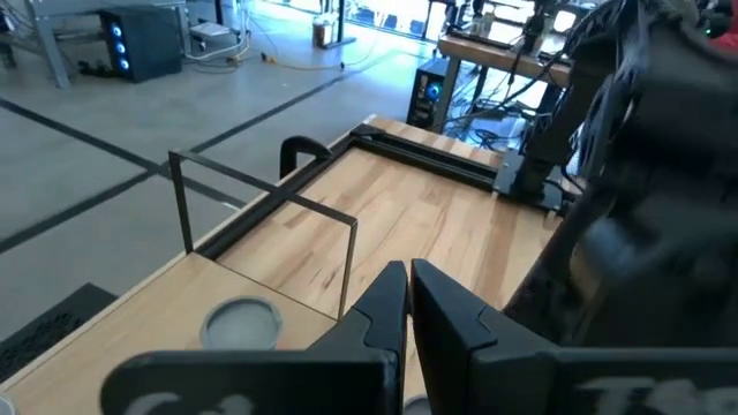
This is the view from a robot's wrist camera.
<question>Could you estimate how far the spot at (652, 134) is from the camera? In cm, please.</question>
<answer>roughly 17.3 cm</answer>
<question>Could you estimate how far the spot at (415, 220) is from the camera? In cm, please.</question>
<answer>roughly 62.6 cm</answer>
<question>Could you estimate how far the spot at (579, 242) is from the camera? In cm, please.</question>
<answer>roughly 17.9 cm</answer>
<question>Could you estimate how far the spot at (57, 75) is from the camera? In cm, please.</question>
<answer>roughly 274.8 cm</answer>
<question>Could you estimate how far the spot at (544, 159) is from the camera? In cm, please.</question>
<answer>roughly 66.7 cm</answer>
